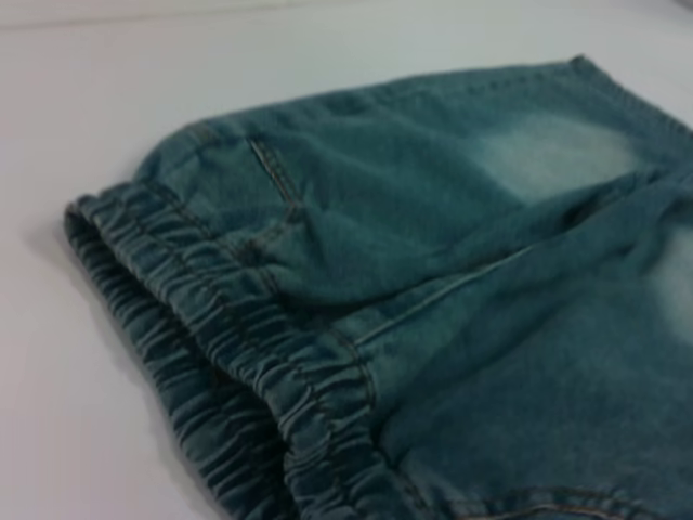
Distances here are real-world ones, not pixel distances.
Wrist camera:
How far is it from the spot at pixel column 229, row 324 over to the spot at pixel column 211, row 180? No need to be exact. 10 cm.
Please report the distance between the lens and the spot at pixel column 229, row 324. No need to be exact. 27 cm.
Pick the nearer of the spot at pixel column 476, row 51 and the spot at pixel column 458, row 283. The spot at pixel column 458, row 283.
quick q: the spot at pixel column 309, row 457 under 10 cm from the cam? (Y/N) N.
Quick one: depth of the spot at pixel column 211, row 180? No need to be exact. 34 cm.
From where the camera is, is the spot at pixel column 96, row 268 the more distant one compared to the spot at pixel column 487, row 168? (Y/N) N.
